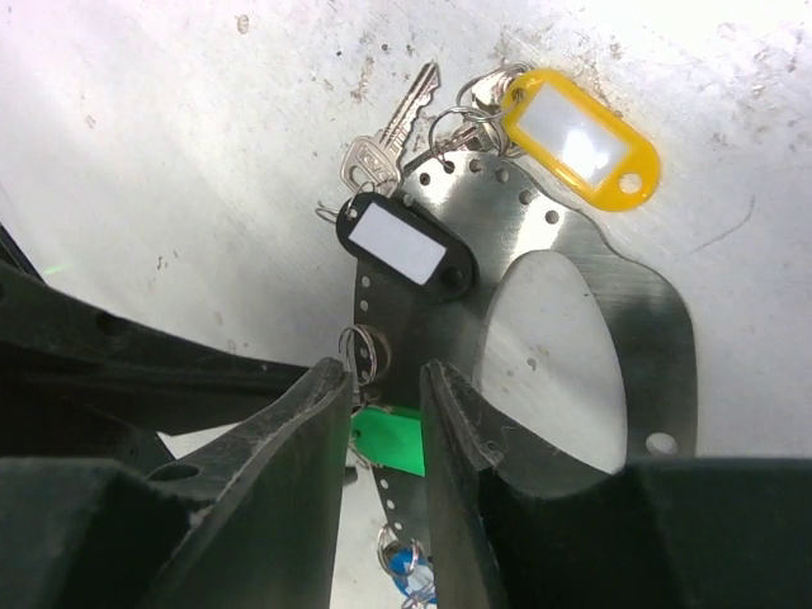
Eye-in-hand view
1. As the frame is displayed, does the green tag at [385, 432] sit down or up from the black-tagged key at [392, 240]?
down
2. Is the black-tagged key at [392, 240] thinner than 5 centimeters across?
yes
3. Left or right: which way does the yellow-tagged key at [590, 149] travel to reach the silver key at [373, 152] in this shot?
left
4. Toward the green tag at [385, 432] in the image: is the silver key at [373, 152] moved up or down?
down
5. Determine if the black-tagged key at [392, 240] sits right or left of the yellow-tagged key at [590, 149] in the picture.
left
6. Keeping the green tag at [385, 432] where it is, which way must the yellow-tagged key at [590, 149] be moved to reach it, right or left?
left
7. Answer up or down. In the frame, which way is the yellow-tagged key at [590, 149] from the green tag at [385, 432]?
up
